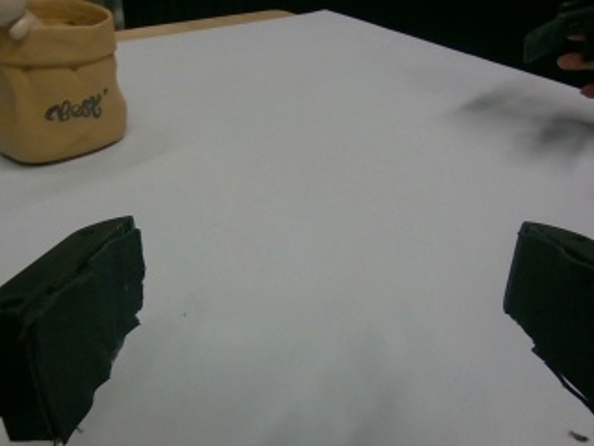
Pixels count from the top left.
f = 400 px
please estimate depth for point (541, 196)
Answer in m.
0.31 m
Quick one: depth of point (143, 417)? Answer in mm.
140 mm
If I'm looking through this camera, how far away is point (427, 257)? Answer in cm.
23 cm
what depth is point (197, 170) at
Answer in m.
0.26 m
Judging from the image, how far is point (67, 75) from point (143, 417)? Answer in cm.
19 cm
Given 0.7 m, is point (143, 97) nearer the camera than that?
yes
